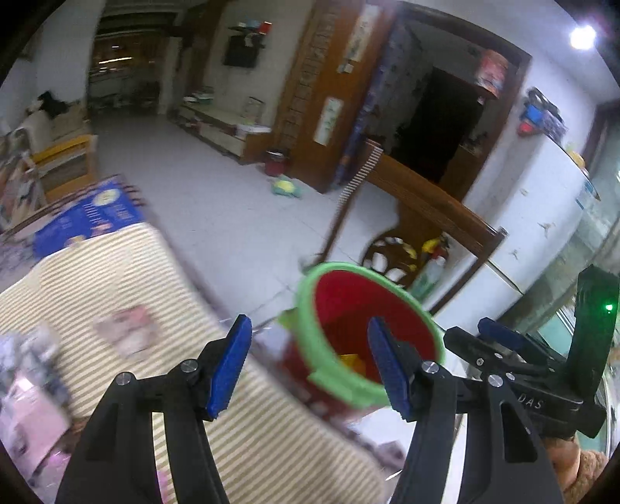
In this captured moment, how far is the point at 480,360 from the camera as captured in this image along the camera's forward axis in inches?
4.59

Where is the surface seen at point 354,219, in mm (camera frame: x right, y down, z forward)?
(409, -391, 2174)

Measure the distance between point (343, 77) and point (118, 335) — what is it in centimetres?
228.3

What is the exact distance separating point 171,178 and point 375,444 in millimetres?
2319

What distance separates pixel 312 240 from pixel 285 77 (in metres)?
1.761

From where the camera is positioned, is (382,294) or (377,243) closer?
(382,294)

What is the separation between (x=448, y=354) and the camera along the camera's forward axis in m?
1.342

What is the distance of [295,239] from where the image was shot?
5.583 ft

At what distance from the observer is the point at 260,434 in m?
0.213

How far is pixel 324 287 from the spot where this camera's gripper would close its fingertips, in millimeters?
249

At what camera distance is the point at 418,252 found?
562 mm

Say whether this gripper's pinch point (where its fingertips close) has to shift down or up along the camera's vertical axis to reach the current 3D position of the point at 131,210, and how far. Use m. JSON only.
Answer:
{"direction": "up", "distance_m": 0.139}

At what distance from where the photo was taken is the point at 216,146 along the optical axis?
99.76 inches

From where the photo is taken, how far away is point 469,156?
205.4cm

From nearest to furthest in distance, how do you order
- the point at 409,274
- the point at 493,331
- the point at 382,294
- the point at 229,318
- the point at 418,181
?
the point at 493,331 → the point at 229,318 → the point at 382,294 → the point at 418,181 → the point at 409,274

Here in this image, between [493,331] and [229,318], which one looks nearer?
[493,331]

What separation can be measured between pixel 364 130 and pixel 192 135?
2.258 meters

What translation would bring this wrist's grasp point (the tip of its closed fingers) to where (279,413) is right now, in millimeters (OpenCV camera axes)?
(-36, 144, 106)

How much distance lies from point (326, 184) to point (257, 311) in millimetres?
1612

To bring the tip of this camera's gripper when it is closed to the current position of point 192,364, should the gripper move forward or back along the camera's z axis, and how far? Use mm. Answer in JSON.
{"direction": "back", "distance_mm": 57}

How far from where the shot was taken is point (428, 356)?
0.321 m

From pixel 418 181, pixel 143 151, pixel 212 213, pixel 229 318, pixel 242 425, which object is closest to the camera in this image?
pixel 242 425

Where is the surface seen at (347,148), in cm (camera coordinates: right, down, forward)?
(36.3, -110.5, 214.2)

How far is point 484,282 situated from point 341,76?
1.981m

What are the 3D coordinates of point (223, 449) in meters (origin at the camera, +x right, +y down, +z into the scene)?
(-0.096, 0.206, 0.187)

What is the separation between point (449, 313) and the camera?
140.2cm
